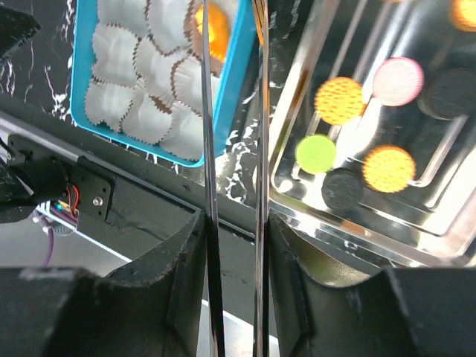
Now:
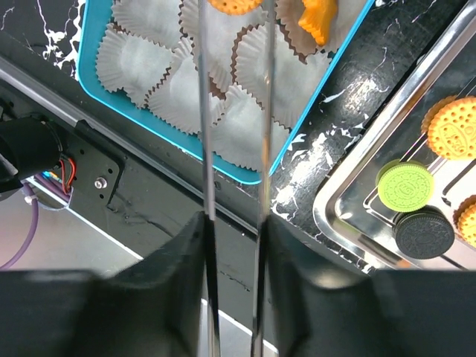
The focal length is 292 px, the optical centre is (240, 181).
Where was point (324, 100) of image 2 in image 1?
[243, 102]
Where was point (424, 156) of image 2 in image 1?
[322, 127]
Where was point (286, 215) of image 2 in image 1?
[239, 198]
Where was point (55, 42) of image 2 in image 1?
[60, 102]
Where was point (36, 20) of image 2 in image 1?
[46, 90]
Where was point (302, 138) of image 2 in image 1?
[235, 134]
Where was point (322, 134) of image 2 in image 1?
[248, 127]
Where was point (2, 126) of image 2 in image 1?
[24, 164]
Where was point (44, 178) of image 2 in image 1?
[58, 211]
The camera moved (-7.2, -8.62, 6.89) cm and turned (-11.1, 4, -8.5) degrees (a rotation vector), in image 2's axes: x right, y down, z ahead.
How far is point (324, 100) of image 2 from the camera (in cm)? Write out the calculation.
In image 1: (243, 102)
Lens distortion: small
Corrected for the turn = (243, 102) rotated by (11.1, -4, 8.5) degrees = (239, 37)
Disparity in x = 239 - 324 = -85 px
Pixels from centre = 239 - 240 = -1 px
Depth = (focal length * move right - pixels from centre * move ahead) / disparity = (292 * (-7.2) - (-1) * 6.89) / (-85) = (-2102.4 - (-6.89)) / (-85) = -2095.51 / (-85) = 24.7 cm
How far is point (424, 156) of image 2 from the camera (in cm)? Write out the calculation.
In image 1: (322, 127)
Lens distortion: small
Corrected for the turn = (322, 127) rotated by (11.1, -4, 8.5) degrees = (316, 79)
Disparity in x = 316 - 424 = -108 px
Pixels from centre = 316 - 240 = 76 px
Depth = (focal length * move right - pixels from centre * move ahead) / disparity = (292 * (-7.2) - 76 * 6.89) / (-108) = (-2102.4 - 523.64) / (-108) = -2626.04 / (-108) = 24.3 cm
